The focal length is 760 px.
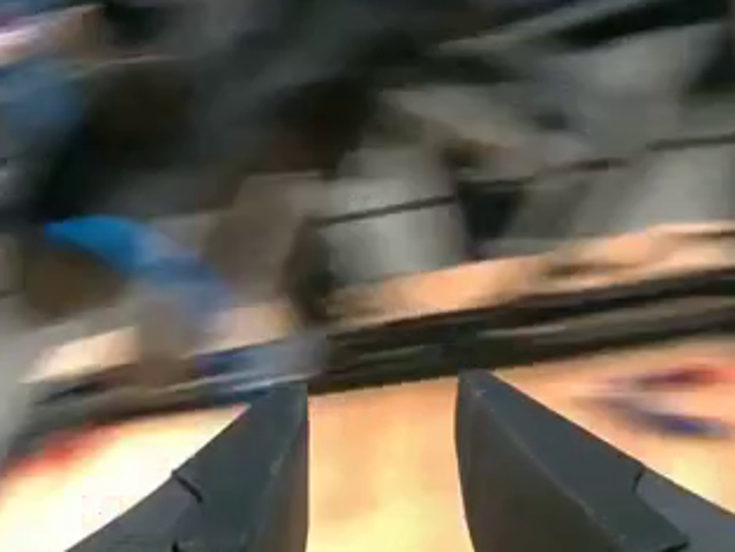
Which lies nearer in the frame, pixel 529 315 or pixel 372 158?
pixel 372 158

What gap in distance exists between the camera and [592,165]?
224mm

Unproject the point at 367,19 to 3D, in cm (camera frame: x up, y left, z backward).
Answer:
(7.3, 0.0, -22.0)

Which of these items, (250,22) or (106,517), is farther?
(106,517)

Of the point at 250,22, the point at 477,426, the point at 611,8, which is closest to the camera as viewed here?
the point at 477,426

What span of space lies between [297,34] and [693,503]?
178 mm

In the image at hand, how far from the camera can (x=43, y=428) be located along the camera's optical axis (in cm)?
76.6

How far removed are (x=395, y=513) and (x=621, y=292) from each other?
27.2 cm

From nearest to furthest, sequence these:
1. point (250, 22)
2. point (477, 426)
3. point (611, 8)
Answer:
point (477, 426)
point (250, 22)
point (611, 8)

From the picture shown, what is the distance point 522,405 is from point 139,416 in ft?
2.365

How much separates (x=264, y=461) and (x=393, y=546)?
481 mm

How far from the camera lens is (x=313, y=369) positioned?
28.15 inches

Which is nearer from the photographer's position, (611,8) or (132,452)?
(132,452)

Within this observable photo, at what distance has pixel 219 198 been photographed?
20.1 cm

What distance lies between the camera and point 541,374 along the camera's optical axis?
2.064 ft

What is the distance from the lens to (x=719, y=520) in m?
0.067

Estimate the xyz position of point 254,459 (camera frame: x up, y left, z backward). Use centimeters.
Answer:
(-1.9, 1.1, -7.6)

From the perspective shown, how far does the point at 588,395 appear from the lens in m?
0.592

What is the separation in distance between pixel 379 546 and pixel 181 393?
0.302 metres

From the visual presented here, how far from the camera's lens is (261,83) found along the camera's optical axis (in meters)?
0.209

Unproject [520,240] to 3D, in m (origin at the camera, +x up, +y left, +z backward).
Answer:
(0.011, -0.048, -0.245)

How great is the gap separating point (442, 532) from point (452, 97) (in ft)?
1.244

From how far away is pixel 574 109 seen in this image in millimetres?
220
